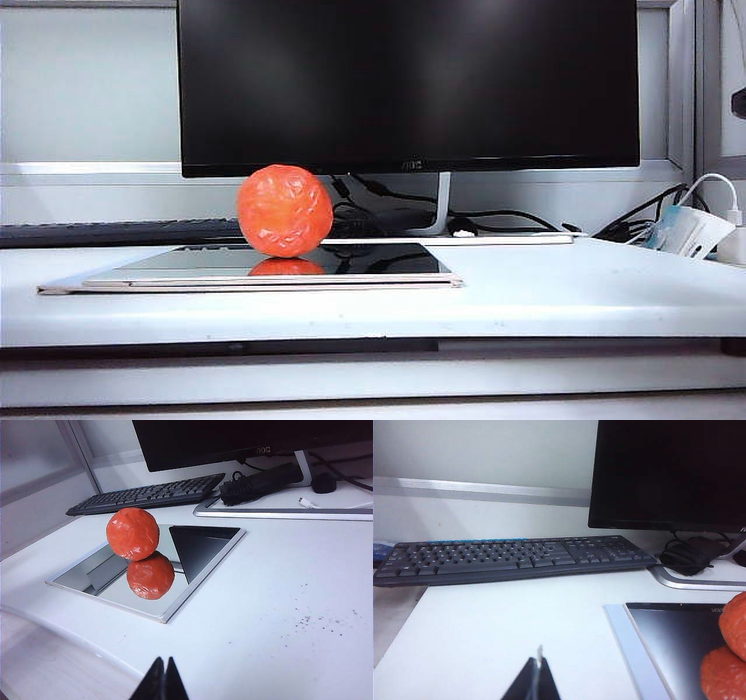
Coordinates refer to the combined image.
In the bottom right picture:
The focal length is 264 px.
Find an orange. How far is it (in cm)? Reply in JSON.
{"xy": [734, 624], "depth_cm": 26.3}
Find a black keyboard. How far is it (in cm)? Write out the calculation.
Position in the image: (513, 556)
Opposite edges: (379, 565), (651, 556)
Size in pixels = sqrt((651 - 379)^2 + (565 - 556)^2) = 272 px
True size ≈ 43.9 cm
Distance = focal length * true size / size in pixels = 264 * 43.9 / 272 = 42.6 cm
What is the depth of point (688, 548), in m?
0.505
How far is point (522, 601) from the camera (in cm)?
36.1
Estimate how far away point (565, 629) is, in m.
0.316
